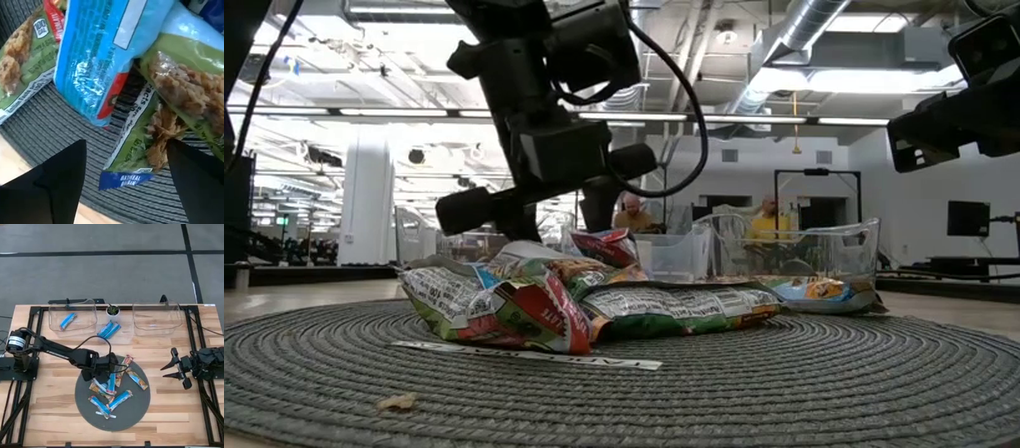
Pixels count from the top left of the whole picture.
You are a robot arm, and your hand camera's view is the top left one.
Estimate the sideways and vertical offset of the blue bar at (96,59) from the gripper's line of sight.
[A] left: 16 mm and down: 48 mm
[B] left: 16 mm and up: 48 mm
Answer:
[B]
